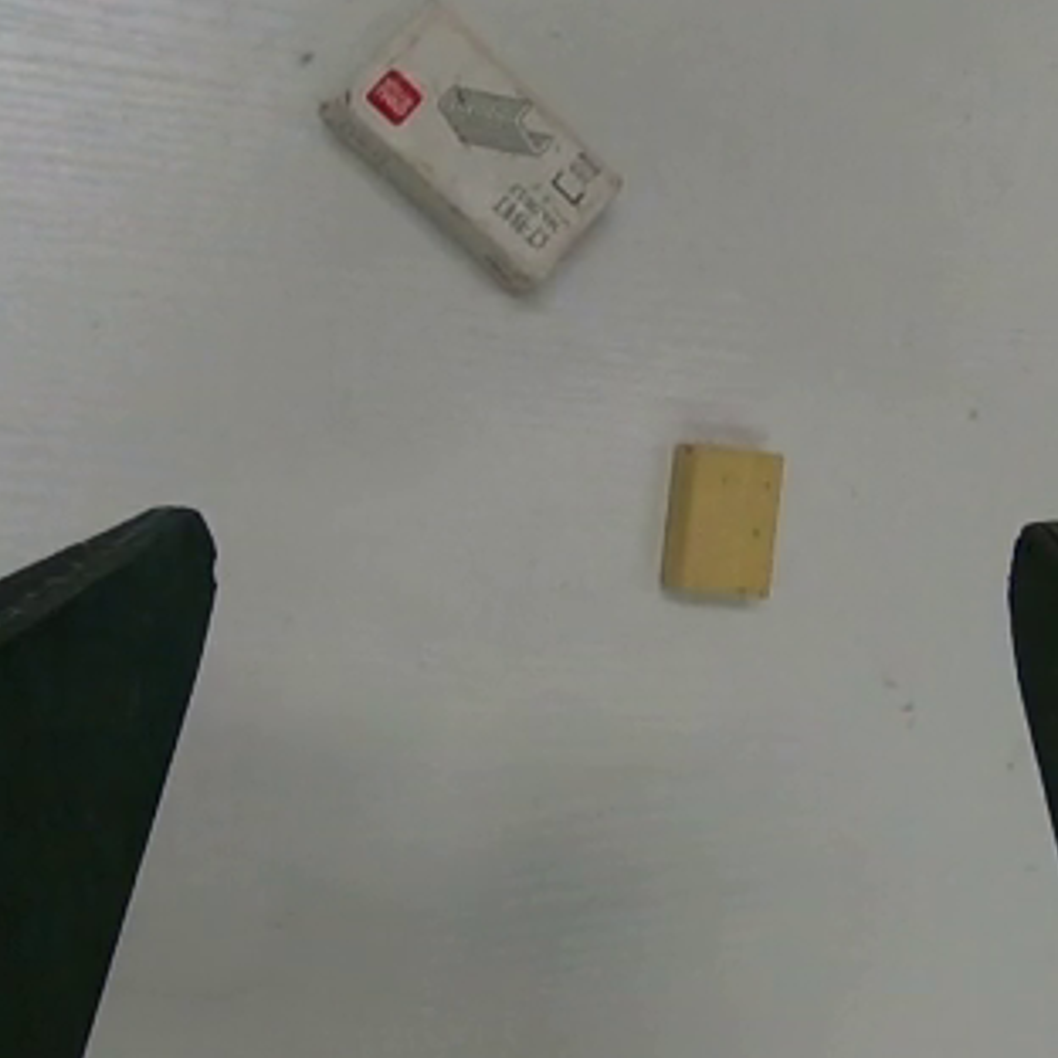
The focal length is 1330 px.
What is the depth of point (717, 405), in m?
0.299
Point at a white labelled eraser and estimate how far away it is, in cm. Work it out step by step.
Location: (456, 133)
Endpoints: (379, 59), (571, 245)
Size in pixels = sqrt((571 - 379)**2 + (245 - 59)**2) = 267 px
Real size ~ 5.2 cm
Distance from the camera = focal length * real size / size in pixels = 1330 * 5.2 / 267 = 25.9 cm
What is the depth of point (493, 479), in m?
0.278
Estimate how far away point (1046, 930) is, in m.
0.335
